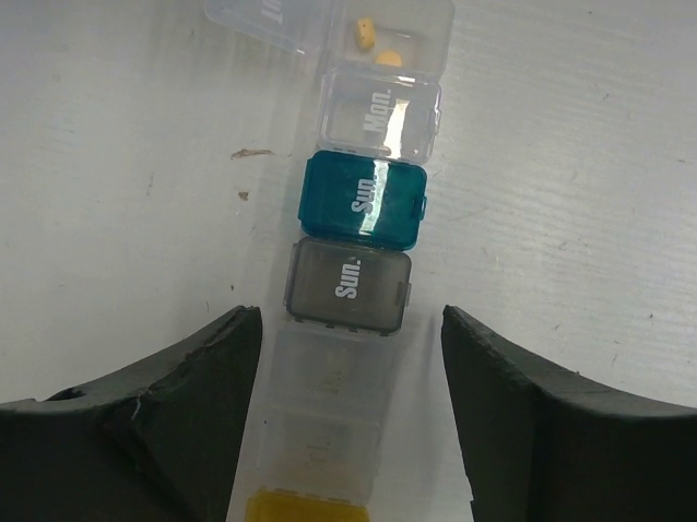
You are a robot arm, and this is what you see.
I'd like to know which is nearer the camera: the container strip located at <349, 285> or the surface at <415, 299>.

the container strip located at <349, 285>

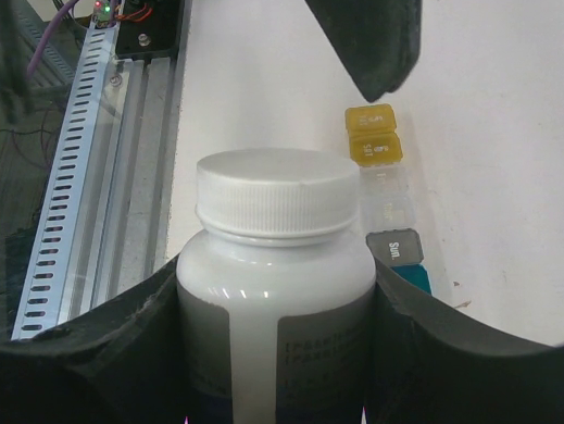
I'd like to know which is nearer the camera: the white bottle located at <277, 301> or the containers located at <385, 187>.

the white bottle

